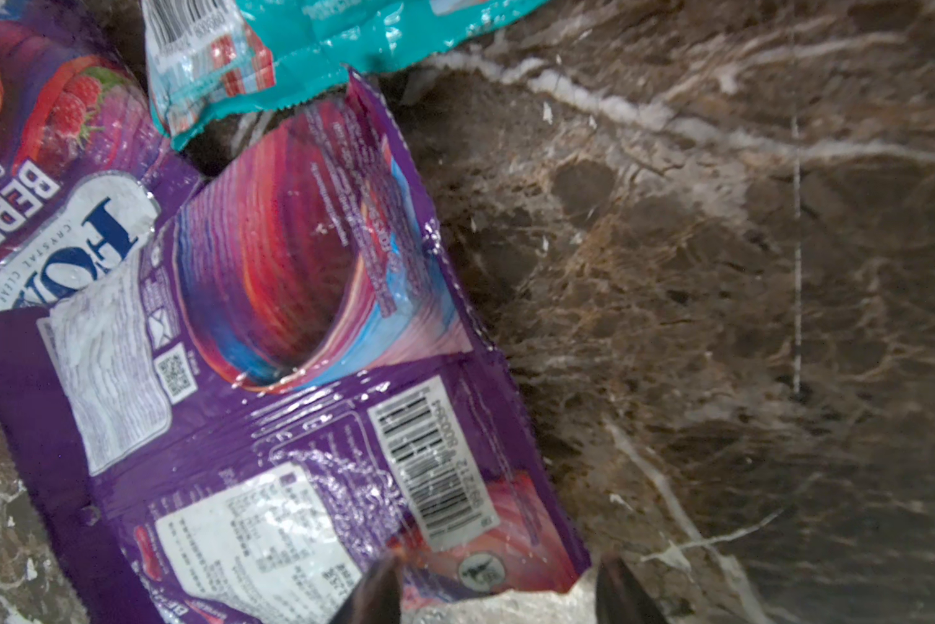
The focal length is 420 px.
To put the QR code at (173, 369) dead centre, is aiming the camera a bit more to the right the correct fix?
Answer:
no
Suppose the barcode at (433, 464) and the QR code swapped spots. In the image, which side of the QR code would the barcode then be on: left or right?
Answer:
left
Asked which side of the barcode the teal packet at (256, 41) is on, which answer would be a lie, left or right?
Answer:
right
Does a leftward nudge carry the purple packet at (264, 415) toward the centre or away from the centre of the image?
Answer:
away from the centre
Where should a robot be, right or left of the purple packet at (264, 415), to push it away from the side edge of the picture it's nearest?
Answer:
left
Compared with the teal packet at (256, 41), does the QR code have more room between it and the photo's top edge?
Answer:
yes
